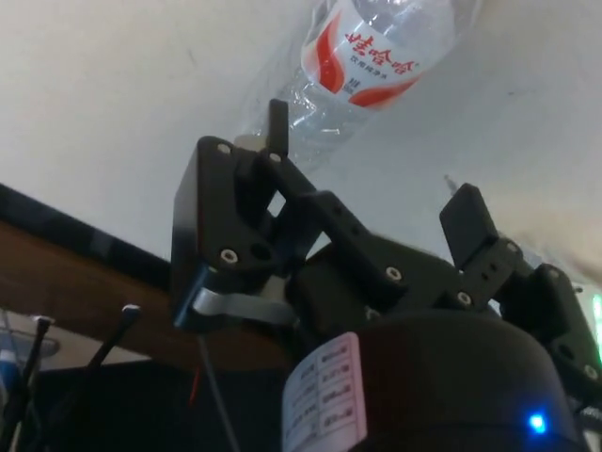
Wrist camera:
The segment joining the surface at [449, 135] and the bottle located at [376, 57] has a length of 16.1 cm.
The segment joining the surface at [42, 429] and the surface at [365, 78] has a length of 87.1 cm.
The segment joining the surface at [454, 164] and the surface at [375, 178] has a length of 6.5 cm.
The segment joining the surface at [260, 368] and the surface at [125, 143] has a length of 85.5 cm.
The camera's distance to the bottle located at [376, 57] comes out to 27.1 cm.
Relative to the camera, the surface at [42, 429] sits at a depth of 92.3 cm.
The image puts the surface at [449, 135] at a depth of 41.5 cm.
